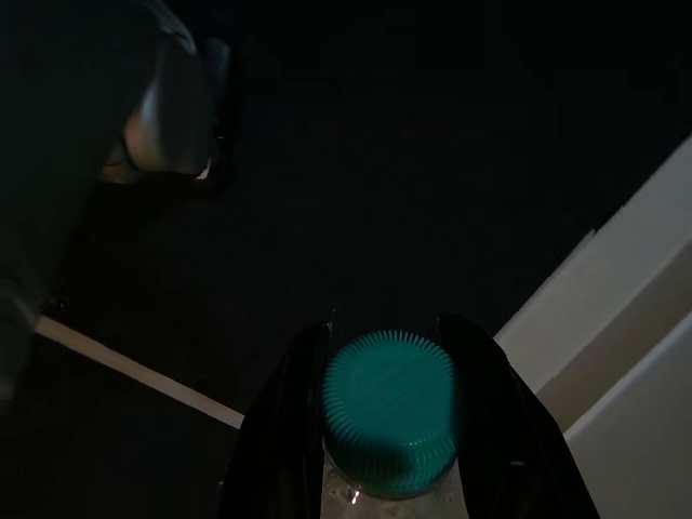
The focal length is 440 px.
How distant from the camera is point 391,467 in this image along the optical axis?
0.08 m

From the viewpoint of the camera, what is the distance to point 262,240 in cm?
56.9

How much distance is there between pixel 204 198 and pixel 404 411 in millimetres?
516

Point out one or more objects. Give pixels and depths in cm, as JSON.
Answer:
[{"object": "ribbed teal screw cap", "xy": [389, 403], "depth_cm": 8.0}]

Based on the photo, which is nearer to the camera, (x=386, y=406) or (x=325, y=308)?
(x=386, y=406)

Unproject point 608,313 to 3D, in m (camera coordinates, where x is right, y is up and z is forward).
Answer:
(0.358, -0.079, 0.601)

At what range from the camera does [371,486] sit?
0.256 ft

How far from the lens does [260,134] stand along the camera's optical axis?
20.60 inches

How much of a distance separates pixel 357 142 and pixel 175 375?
1.402 ft

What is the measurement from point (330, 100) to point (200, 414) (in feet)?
1.65

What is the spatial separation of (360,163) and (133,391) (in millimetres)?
479

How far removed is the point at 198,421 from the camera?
0.67 meters

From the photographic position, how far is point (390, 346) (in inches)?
3.47

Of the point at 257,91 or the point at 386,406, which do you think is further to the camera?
the point at 257,91

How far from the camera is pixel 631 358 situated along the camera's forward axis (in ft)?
1.79

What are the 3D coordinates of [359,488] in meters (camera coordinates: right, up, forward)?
(0.002, -0.044, 0.083)

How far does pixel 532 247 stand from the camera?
1.951 feet
